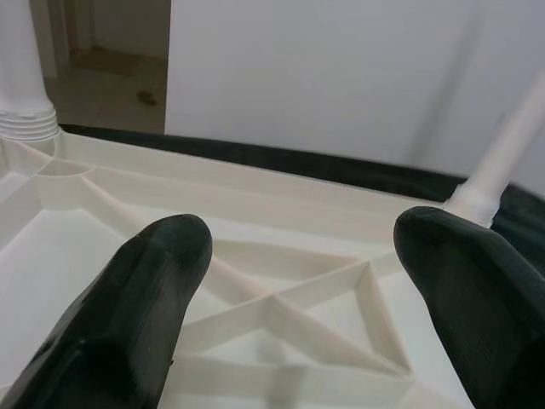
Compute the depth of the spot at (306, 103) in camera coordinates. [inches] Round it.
18

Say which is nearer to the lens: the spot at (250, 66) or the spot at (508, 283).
spot at (508, 283)

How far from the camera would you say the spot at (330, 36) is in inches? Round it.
16

